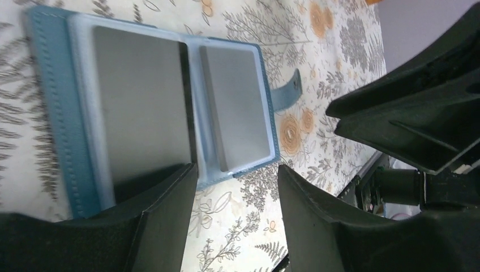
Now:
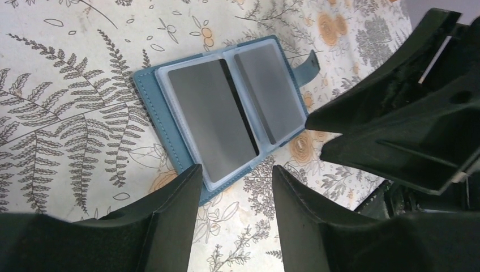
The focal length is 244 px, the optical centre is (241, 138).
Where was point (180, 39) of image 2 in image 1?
[177, 1]
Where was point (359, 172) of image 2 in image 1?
[337, 166]
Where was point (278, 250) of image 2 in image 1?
[266, 243]
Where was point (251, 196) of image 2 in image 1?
[243, 186]
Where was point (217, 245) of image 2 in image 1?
[208, 239]
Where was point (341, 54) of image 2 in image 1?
[327, 48]
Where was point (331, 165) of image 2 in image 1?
[316, 157]
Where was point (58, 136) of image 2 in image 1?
[19, 98]
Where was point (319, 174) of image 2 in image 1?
[305, 166]
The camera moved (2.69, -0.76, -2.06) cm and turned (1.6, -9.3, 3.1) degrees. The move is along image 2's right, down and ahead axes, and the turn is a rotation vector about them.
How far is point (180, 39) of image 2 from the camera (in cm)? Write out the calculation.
Match in image 1: (177, 1)
Lens distortion: small
Corrected for the turn = (177, 1) rotated by (-1.6, 9.3, -3.1) degrees = (212, 16)
Disparity in x = 212 - 180 = 32 px
Pixels from centre = 212 - 241 = -29 px
Depth = (focal length * move right - pixels from centre * move ahead) / disparity = (244 * 2.69 - (-29) * (-2.06)) / 32 = (656.36 - 59.74) / 32 = 596.62 / 32 = 18.6 cm
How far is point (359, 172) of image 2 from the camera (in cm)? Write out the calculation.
Match in image 1: (337, 166)
Lens distortion: small
Corrected for the turn = (337, 166) rotated by (-1.6, 9.3, -3.1) degrees = (389, 169)
Disparity in x = 389 - 359 = 30 px
Pixels from centre = 389 - 241 = 148 px
Depth = (focal length * move right - pixels from centre * move ahead) / disparity = (244 * 2.69 - 148 * (-2.06)) / 30 = (656.36 - (-304.88)) / 30 = 961.24 / 30 = 32.0 cm
